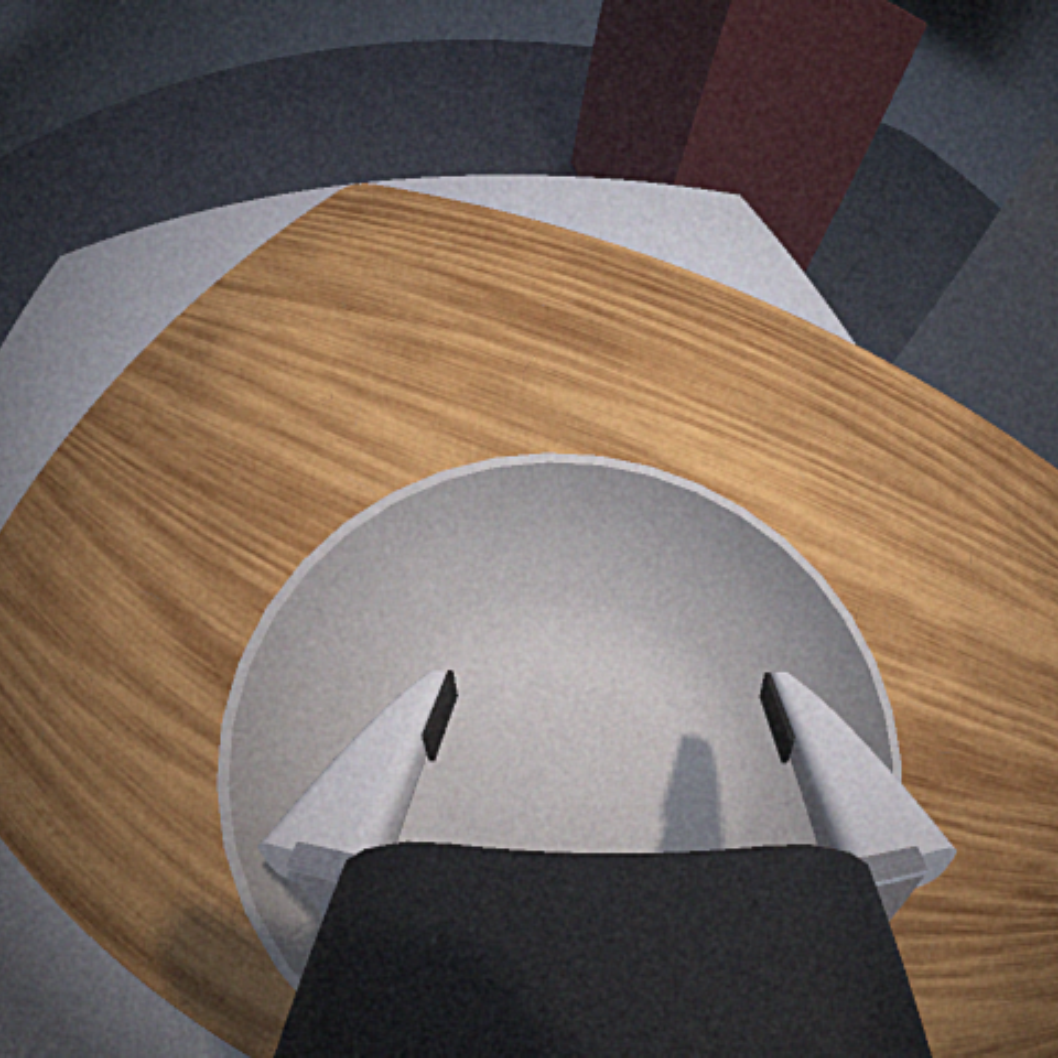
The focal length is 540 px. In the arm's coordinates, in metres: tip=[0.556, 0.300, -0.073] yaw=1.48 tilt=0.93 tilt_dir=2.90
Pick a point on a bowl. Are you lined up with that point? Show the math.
Bowl: at (556, 666)
Going straight down, the gripper lands at: (592, 705)
Gap right in the picture ≈ -0.010 m
Gap up in the picture ≈ 0.011 m
Picture right, in the arm's axes = (cos(yaw), sin(yaw)) = (cos(1.48), sin(1.48)) = (0.091, 0.996)
Picture up, in the arm's axes = (-sin(yaw), cos(yaw)) = (-0.996, 0.091)
Move = gap right · picture right + gap up · picture up = -0.010 · (0.091, 0.996) + 0.011 · (-0.996, 0.091) = (-0.012, -0.009) m
New position = tip + move = (0.556, 0.300) + (-0.012, -0.009) = (0.544, 0.291) m
Distance to move = √((-0.012)² + (-0.009)²) = 0.015 m
Lined up (within 0.02 m)? 0.015 < 0.02, so yes
